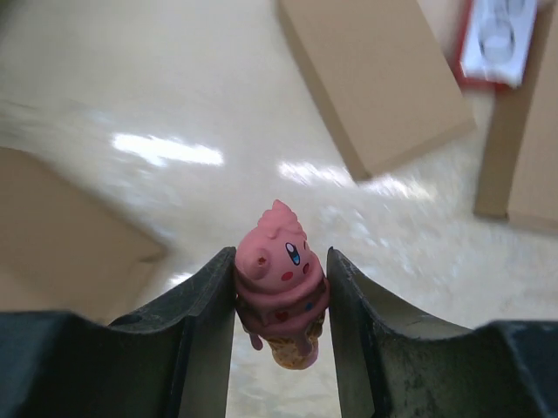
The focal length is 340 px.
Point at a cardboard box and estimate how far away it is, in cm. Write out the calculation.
Position in the image: (378, 76)
Endpoints: (313, 95), (433, 37)
Size in pixels = √((433 − 313)² + (95 − 37)²) = 133 px
Physical size ≈ 10.8 cm
Depth = focal length × physical size / size in pixels = 340 × 10.8 / 133 = 27.6 cm
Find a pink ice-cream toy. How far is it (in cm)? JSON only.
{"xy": [282, 283], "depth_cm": 11.6}
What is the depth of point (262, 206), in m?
0.340
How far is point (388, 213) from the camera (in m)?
0.331
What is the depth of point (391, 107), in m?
0.280
